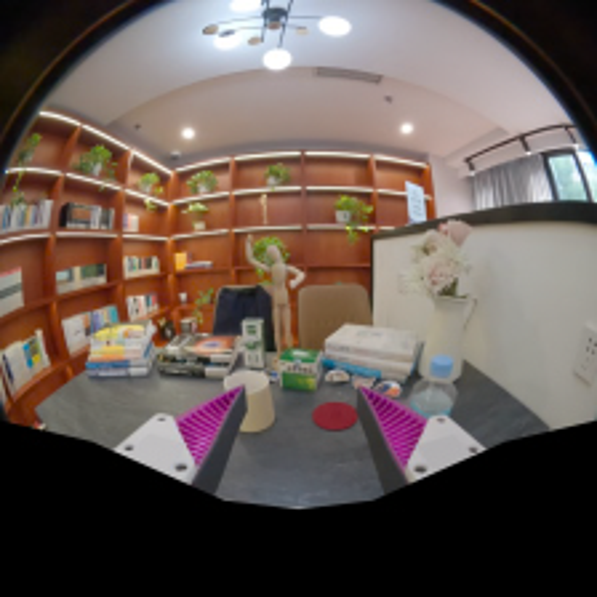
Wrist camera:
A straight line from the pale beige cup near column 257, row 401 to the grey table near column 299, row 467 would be 0.13 meters long.
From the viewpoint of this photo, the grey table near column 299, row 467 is 0.28 meters away.
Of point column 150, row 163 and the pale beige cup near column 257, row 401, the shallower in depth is the pale beige cup near column 257, row 401.
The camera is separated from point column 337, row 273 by 2.54 meters.
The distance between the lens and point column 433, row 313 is 0.49 meters.
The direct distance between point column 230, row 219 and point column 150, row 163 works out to 1.18 meters.
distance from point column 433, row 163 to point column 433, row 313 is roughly 2.60 meters
